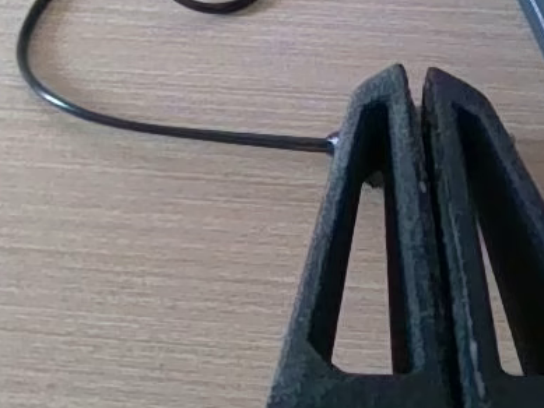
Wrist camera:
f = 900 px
depth of the surface at (442, 14)

around 329 mm

depth of the surface at (315, 91)

around 312 mm

depth of the surface at (246, 370)

around 254 mm

depth of the surface at (6, 384)

around 257 mm

